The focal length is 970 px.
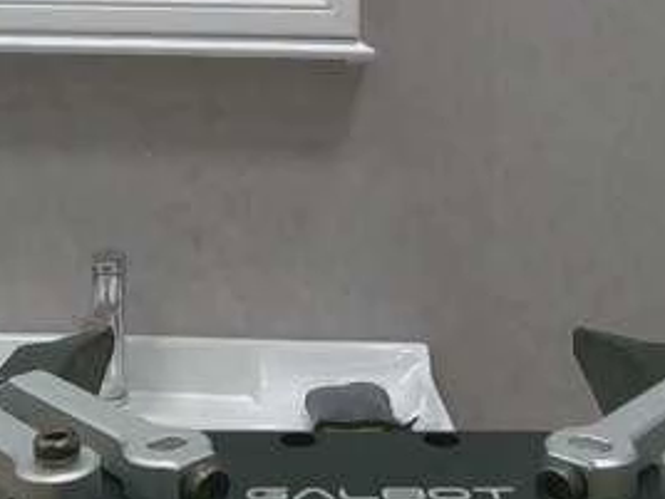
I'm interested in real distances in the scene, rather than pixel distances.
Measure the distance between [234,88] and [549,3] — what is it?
1.395ft

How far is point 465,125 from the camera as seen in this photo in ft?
4.144

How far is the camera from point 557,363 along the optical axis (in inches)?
51.62

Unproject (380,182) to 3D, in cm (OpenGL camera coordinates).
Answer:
(6.2, 8.9, -127.0)

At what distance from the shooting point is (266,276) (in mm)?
1281

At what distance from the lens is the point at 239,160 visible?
4.131ft

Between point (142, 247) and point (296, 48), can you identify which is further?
point (142, 247)

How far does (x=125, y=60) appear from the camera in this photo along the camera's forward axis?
1.236 metres

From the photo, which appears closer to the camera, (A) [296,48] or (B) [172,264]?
(A) [296,48]

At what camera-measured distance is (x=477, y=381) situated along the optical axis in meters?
1.311

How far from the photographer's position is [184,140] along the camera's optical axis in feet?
4.110

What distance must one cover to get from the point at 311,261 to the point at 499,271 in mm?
247

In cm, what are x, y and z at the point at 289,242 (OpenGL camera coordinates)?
(-5.8, 1.2, -127.6)

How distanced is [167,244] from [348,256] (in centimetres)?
23.7

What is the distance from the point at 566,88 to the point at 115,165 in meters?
0.598

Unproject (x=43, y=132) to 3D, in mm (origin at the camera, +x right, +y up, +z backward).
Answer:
(-378, 152, -1245)

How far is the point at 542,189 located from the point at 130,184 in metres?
0.538

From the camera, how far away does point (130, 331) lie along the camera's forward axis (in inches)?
50.50

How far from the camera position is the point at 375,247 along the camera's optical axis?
4.204ft

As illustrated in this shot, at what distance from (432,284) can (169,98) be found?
1.380 feet
